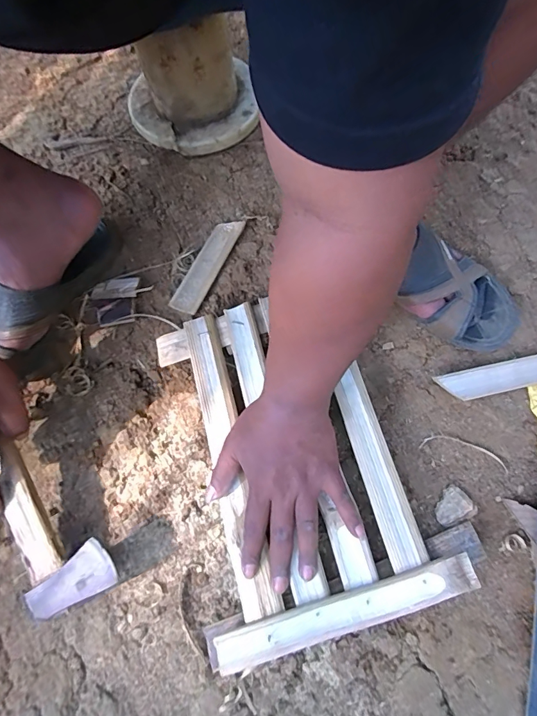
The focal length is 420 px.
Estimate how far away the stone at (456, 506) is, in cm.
43.1
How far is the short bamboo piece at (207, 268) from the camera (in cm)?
54.1
